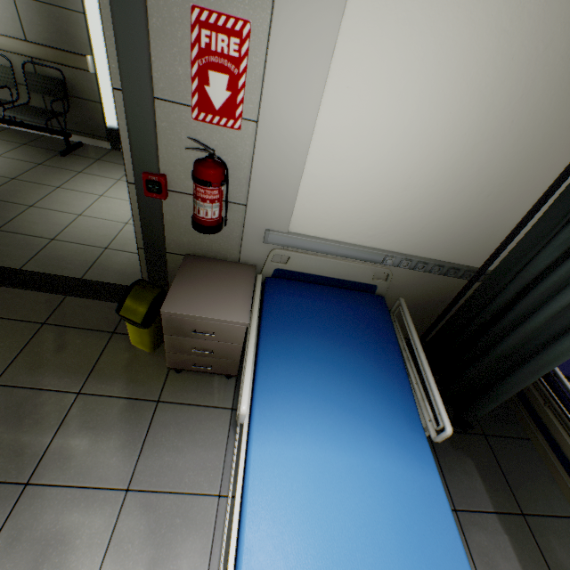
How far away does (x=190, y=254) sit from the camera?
2043 mm

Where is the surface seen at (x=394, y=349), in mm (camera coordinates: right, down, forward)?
(735, 431, 1904)

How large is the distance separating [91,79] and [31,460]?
4.76 metres

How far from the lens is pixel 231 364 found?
6.57 ft

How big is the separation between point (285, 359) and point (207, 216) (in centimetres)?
96

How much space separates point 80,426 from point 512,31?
9.99ft

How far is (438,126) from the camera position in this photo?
152 centimetres

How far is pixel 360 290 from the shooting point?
7.44 ft

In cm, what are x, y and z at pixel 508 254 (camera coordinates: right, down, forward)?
(150, -21, 192)

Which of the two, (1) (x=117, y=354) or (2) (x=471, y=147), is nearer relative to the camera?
(2) (x=471, y=147)

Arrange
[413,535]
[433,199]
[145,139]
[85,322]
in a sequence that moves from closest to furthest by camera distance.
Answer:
[413,535]
[145,139]
[433,199]
[85,322]

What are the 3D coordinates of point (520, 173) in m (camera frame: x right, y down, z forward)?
(1.39, -0.66, 1.69)

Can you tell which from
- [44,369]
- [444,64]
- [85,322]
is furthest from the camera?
[85,322]

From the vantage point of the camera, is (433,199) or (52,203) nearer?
(433,199)

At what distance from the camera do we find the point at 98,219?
3.23m

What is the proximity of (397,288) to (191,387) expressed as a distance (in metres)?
1.76

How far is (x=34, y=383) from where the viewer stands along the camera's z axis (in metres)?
1.85

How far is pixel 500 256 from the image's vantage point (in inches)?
82.1

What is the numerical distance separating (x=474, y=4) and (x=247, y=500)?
230cm

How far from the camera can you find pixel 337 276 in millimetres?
2168

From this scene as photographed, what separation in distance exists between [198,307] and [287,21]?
146 cm

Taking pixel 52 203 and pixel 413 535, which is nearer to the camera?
pixel 413 535

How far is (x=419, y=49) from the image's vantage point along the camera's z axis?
4.31 feet
